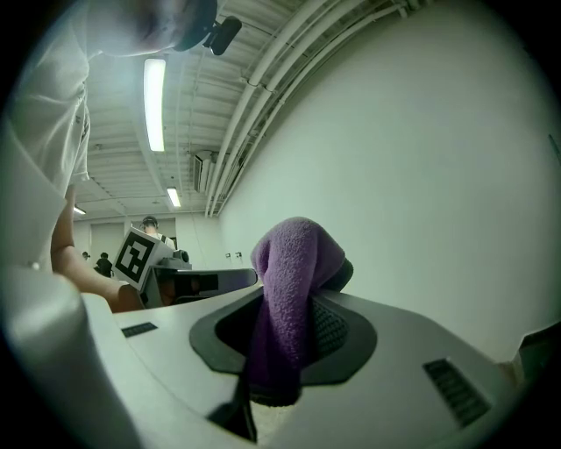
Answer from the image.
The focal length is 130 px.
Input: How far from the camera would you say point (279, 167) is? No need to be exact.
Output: 140 centimetres.
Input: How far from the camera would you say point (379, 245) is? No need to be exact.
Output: 65 centimetres.
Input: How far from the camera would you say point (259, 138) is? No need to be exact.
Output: 149 centimetres.
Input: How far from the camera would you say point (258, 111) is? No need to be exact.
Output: 110 centimetres.
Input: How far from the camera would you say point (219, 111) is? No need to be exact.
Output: 129 centimetres.
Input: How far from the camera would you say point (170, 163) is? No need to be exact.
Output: 187 centimetres.
